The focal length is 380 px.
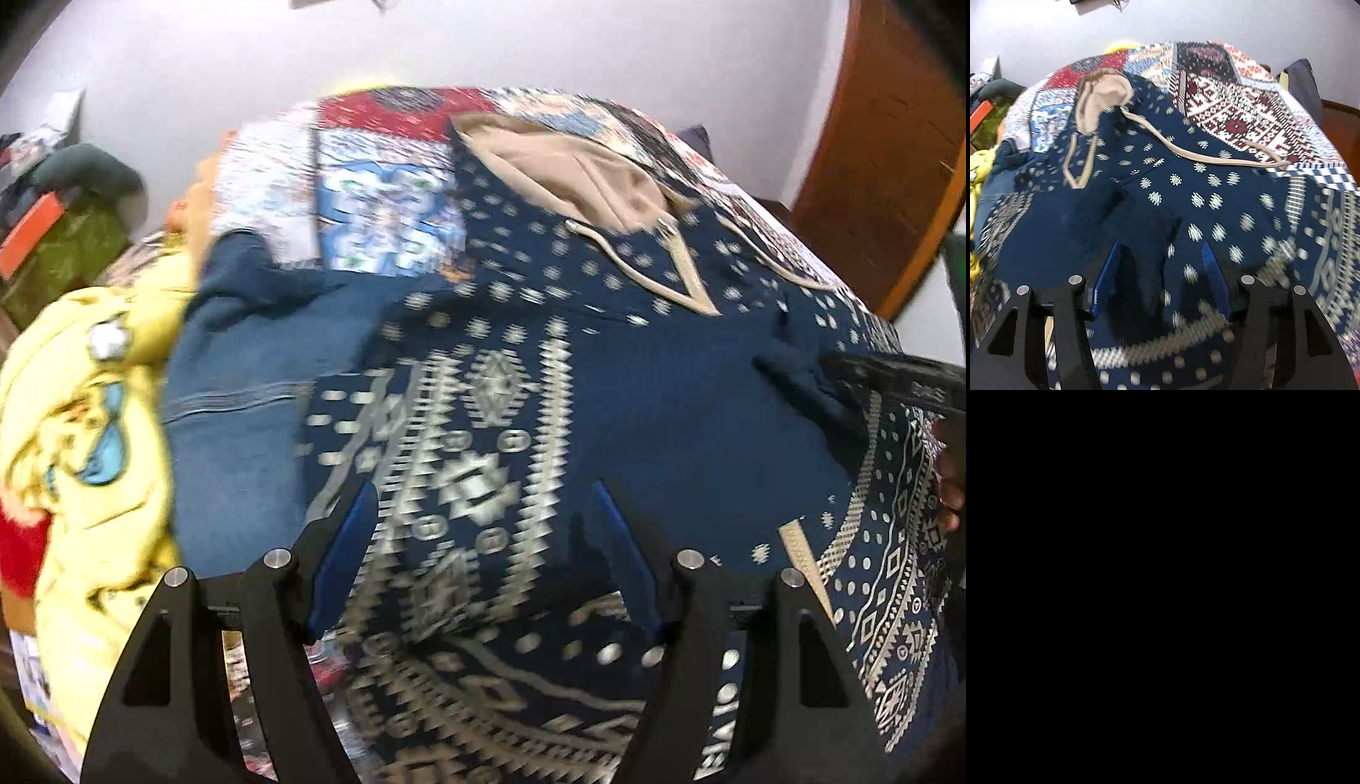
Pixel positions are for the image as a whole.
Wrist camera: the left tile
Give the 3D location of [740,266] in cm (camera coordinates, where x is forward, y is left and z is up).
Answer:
(22.4, -19.4, 9.4)

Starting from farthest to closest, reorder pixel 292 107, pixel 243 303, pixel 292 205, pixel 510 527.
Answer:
pixel 292 107 → pixel 292 205 → pixel 243 303 → pixel 510 527

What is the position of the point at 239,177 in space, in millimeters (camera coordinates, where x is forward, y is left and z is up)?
(254, 227, 199)

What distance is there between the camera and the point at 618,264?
9.29 inches

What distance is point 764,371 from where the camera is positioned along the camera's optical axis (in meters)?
0.185

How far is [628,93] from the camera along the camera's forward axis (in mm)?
978

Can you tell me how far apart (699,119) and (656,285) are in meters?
1.568

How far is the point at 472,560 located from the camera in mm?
152

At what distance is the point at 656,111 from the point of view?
103.9 cm

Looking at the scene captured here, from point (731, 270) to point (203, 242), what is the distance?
41.7 centimetres

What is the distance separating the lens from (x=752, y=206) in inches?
16.13

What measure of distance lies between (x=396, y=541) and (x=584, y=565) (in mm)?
82

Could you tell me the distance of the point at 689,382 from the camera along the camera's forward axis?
0.602 feet

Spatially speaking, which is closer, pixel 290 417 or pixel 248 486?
pixel 248 486

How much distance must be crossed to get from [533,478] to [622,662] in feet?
0.306

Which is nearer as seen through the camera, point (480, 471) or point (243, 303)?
point (480, 471)

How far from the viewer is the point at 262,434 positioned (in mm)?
196
